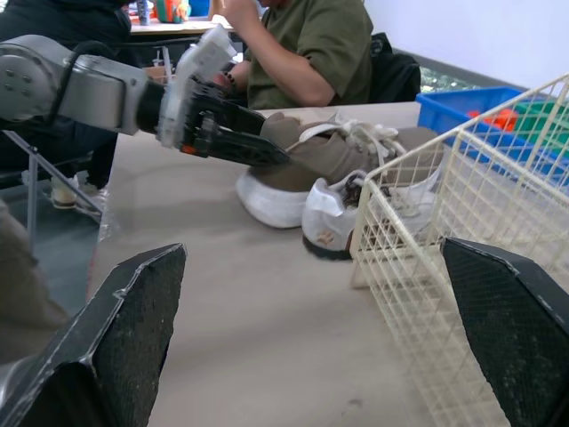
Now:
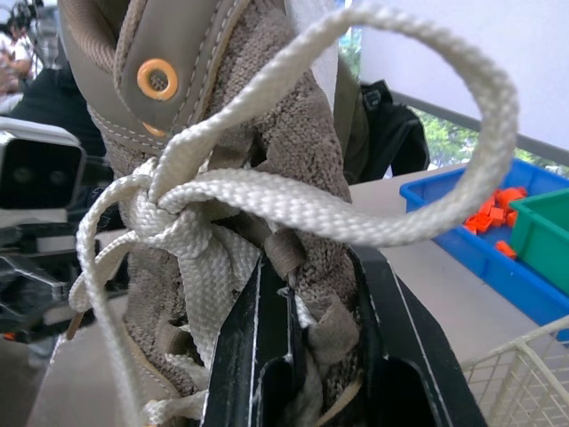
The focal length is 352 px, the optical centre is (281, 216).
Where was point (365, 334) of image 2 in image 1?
on the gripper
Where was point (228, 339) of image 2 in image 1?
on the gripper
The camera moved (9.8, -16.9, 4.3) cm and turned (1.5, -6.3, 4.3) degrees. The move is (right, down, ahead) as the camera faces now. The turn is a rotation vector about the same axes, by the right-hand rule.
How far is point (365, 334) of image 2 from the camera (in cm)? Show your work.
Match in image 1: it moves with the camera, so can't triangulate
Depth by eye ≈ 6.4 cm
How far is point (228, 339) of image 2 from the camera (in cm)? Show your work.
Match in image 1: it moves with the camera, so can't triangulate
Depth by eye ≈ 6.3 cm
